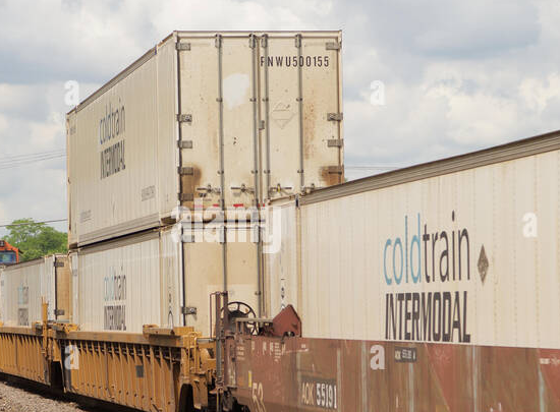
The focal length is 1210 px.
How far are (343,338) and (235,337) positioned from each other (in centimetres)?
286

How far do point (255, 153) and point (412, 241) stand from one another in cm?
567

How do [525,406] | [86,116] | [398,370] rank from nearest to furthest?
[525,406], [398,370], [86,116]

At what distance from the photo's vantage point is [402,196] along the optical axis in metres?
11.6

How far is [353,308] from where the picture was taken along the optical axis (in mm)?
12718

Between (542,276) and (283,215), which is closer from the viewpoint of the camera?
(542,276)

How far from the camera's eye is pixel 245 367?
15.1 metres

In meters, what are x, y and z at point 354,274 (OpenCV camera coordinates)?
(0.78, 0.72, 12.71)

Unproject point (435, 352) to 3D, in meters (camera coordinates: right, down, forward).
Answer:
(1.34, 1.26, 10.46)

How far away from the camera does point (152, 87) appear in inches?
700

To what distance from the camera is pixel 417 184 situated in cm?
1131

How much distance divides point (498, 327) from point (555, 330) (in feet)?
2.58

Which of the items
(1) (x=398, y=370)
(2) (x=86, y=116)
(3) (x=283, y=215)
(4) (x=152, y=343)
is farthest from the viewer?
(2) (x=86, y=116)

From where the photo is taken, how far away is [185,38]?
16769 millimetres

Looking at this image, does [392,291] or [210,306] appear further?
[210,306]

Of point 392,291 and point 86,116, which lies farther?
point 86,116

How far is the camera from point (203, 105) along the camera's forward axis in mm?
16712

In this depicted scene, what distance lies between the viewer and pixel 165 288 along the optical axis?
56.4 feet

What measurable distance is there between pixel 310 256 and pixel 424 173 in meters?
3.13

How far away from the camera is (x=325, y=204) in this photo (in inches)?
535

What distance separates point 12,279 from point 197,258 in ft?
52.4

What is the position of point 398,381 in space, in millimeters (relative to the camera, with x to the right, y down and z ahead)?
(1092, 1624, 11159)

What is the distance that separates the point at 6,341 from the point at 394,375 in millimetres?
21829
